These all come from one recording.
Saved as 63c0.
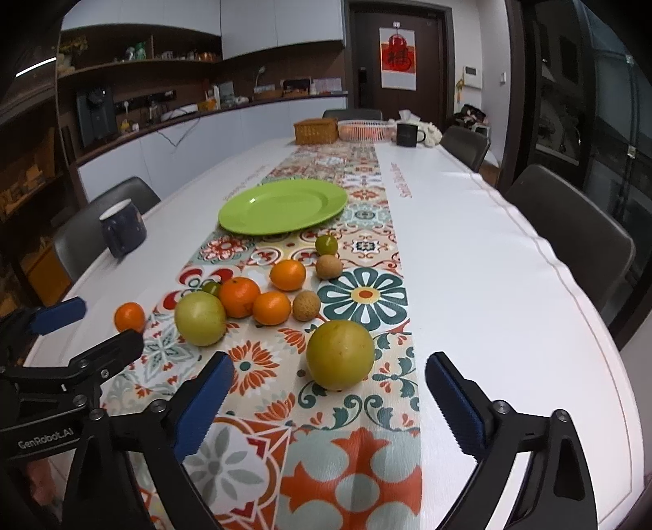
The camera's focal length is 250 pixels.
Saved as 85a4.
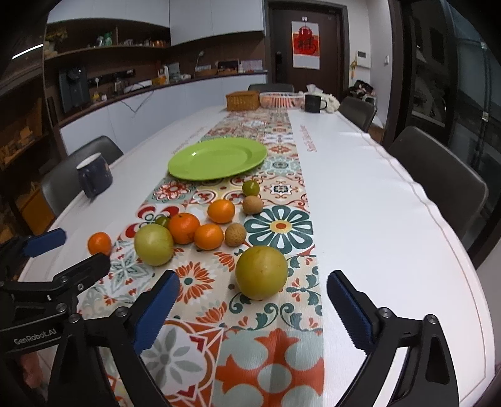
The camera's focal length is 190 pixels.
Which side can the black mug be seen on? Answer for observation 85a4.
Left.
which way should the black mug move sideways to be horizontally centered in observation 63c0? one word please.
Right.
